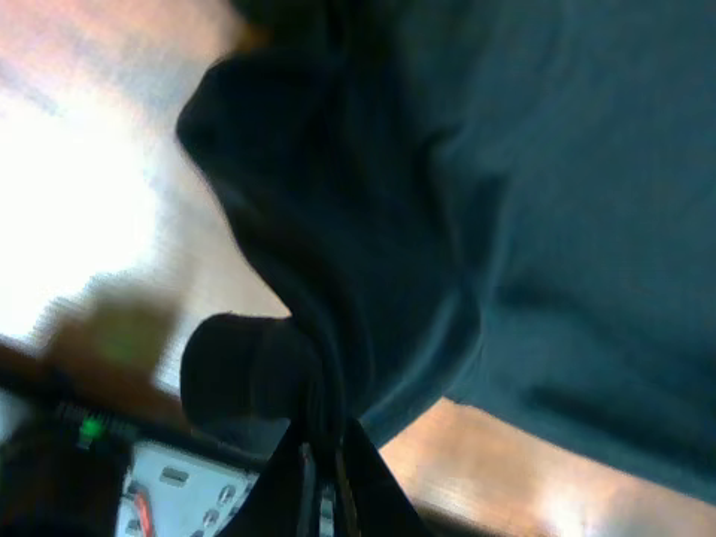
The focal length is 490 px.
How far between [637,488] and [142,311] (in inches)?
19.17

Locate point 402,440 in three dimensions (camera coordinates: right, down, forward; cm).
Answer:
(3.2, 12.8, 36.2)

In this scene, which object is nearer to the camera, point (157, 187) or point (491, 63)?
point (157, 187)

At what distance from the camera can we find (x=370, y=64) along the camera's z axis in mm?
254

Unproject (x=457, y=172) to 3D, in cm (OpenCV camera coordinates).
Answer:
(5.5, -5.5, 27.9)

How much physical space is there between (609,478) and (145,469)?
0.412 m

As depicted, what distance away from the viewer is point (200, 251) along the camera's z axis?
10.35 inches

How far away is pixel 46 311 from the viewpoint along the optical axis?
9.66 inches

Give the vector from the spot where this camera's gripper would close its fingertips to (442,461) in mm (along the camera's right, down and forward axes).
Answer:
(73, 117, 288)

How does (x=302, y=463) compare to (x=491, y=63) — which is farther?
(x=491, y=63)

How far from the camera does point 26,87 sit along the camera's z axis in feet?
0.689

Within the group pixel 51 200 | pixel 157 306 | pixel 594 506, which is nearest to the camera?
pixel 51 200

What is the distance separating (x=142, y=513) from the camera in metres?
0.268

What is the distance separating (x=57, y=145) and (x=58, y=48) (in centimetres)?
4.4

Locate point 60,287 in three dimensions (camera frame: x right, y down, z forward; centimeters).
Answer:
(-15.7, 1.0, 24.4)

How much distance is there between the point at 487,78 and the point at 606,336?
0.645ft

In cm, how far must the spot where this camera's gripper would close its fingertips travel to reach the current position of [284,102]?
19.1

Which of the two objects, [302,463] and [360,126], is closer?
[302,463]

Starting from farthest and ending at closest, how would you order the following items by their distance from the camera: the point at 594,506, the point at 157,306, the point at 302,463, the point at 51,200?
the point at 594,506
the point at 157,306
the point at 51,200
the point at 302,463

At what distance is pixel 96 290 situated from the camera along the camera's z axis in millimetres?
251

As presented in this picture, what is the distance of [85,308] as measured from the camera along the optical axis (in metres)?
0.252

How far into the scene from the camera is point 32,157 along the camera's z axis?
220 millimetres

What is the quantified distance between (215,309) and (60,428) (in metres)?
0.099

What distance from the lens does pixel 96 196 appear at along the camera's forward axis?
235mm

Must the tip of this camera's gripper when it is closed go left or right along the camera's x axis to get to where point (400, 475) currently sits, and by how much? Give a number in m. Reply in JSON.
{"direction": "right", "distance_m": 0.039}

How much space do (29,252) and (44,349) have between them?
5.6 centimetres

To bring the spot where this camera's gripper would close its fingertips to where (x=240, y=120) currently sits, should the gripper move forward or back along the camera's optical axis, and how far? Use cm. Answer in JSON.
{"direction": "forward", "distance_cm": 13.9}
